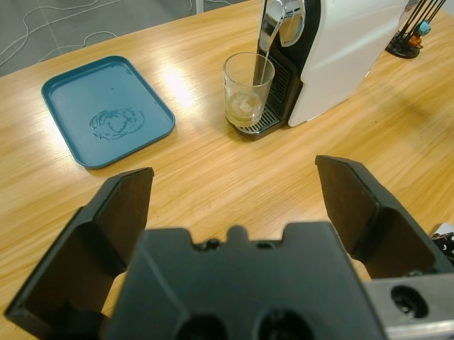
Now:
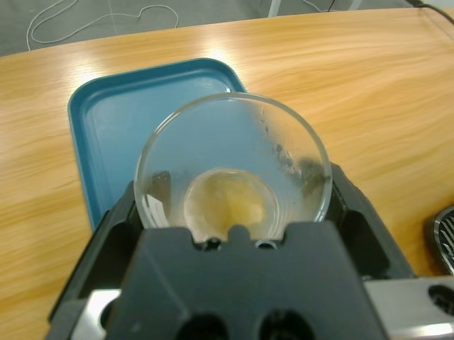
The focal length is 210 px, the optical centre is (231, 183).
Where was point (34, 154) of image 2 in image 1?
[29, 118]
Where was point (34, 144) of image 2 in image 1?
[27, 113]
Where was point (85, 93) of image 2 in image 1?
[48, 84]
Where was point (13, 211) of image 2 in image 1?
[24, 141]
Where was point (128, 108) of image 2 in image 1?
[72, 89]
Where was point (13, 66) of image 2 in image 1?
[6, 83]
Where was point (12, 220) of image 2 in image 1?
[24, 144]
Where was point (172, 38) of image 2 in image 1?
[92, 50]
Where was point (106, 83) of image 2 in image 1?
[58, 79]
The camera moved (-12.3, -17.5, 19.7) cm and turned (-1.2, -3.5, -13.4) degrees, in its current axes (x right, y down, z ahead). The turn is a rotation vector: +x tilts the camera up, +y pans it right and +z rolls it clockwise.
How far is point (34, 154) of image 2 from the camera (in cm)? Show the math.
Match in image 1: (29, 118)
Lens distortion: too large to triangulate
Estimated depth ≈ 18.4 cm
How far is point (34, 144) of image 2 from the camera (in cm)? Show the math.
Match in image 1: (27, 113)
Lens distortion: small
Without the rotation = (27, 113) rotated by (1.2, 3.5, 13.4) degrees = (70, 70)
Disparity in y = 70 - 144 = -74 px
Pixels from centre = 70 - 183 = -113 px
Depth = (focal length · move down - pixels from centre · move ahead) / disparity = (210 · (-17.5) - (-113) · 19.7) / (-74) = (-3675 - (-2226.1)) / (-74) = -1448.9 / (-74) = 19.6 cm
